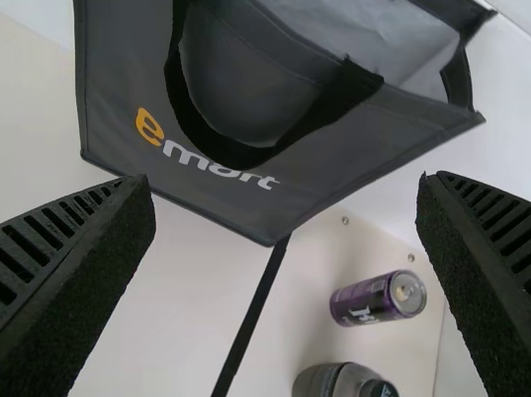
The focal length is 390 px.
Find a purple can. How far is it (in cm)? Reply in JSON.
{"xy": [395, 295], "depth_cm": 46.1}
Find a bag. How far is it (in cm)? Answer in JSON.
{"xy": [267, 76], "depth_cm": 24.2}
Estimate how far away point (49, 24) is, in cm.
53.5
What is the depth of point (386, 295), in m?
0.463
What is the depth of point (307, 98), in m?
0.246
